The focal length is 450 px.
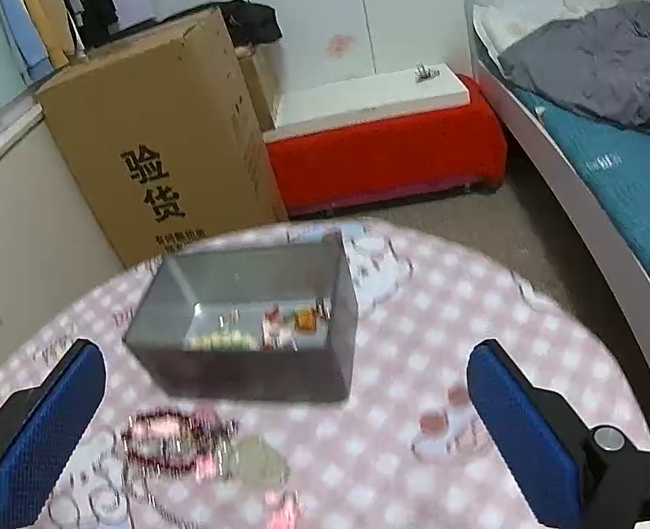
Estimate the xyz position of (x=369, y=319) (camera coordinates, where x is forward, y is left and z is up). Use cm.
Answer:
(33.9, -3.3, -4.1)

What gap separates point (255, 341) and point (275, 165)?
112.6 cm

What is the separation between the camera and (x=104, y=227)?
1.146m

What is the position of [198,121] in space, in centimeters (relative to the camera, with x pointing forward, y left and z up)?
(94.4, 28.1, 31.7)

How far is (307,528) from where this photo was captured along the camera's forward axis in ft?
0.761

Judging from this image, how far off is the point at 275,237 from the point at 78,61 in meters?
0.999

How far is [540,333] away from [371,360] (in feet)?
0.403

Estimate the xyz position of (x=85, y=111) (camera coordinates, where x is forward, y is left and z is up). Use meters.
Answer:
(0.901, 0.555, 0.347)

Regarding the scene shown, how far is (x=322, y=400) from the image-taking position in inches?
11.40

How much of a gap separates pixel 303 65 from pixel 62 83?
92.5 centimetres

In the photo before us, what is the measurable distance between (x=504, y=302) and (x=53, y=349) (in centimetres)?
40.4

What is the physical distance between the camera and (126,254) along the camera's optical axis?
121.4 centimetres

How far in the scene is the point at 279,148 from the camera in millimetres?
1361

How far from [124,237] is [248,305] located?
0.940 metres

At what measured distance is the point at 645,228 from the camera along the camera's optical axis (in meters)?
0.689

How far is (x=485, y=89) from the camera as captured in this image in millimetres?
1441

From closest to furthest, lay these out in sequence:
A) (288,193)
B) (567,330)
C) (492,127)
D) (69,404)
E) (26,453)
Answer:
1. (26,453)
2. (69,404)
3. (567,330)
4. (492,127)
5. (288,193)

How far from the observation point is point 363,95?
1.427 m

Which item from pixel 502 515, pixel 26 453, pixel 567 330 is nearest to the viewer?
pixel 26 453

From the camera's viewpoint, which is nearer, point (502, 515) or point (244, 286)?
point (502, 515)

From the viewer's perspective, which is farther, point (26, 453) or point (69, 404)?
point (69, 404)

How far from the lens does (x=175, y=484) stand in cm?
26.5

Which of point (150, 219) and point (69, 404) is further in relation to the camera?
point (150, 219)
